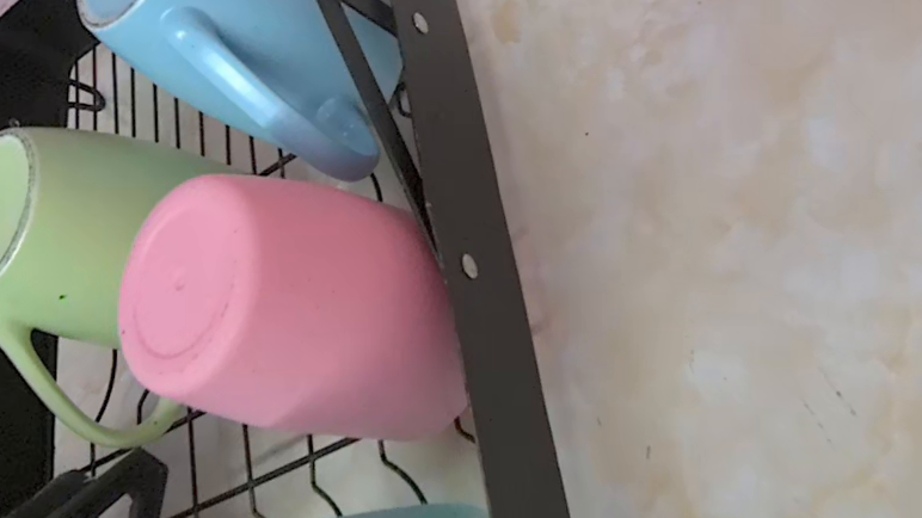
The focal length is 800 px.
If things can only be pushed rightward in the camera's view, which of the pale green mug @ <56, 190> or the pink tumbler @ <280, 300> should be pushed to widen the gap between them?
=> the pink tumbler
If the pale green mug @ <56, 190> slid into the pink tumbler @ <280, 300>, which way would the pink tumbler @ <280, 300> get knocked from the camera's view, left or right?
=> right
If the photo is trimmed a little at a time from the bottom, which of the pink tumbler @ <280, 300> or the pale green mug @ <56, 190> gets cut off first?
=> the pink tumbler
